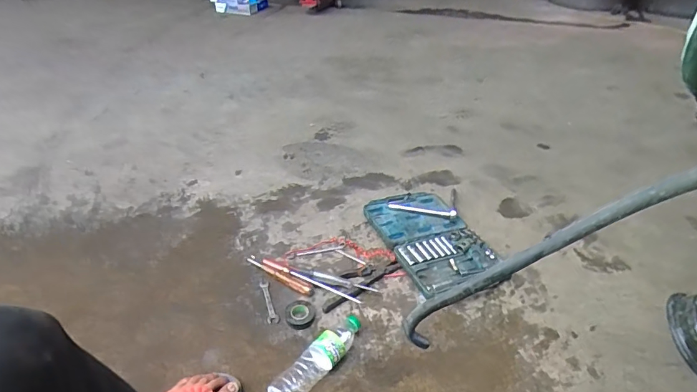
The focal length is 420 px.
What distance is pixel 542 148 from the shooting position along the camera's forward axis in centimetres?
148.9

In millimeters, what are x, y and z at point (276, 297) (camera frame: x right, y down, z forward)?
(-163, 229, 952)

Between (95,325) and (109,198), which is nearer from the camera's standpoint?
(95,325)

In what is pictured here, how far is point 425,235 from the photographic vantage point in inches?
42.41

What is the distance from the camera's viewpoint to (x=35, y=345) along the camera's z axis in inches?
13.54

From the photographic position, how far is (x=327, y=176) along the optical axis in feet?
4.409

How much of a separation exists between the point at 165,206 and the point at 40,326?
86.8cm

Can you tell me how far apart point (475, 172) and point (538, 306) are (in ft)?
1.726

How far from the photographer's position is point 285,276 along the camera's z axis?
38.96 inches

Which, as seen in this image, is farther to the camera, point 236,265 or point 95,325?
point 236,265

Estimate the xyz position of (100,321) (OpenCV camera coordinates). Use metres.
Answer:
(-0.513, 0.260, 0.871)

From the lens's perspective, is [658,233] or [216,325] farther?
[658,233]

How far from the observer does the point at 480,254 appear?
1.030 meters

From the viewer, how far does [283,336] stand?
0.868m

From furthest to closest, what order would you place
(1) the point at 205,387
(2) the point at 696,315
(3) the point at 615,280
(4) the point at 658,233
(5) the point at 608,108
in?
1. (5) the point at 608,108
2. (4) the point at 658,233
3. (3) the point at 615,280
4. (1) the point at 205,387
5. (2) the point at 696,315

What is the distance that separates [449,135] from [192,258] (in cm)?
100.7

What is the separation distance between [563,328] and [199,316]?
2.535 feet

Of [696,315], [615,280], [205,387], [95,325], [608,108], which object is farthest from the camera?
[608,108]

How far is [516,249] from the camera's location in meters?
1.096

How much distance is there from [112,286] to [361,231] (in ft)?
2.006

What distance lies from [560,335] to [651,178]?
2.486 ft

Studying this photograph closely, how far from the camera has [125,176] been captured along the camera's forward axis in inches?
52.10

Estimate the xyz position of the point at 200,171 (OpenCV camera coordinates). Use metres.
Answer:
(-0.476, -0.079, 1.352)
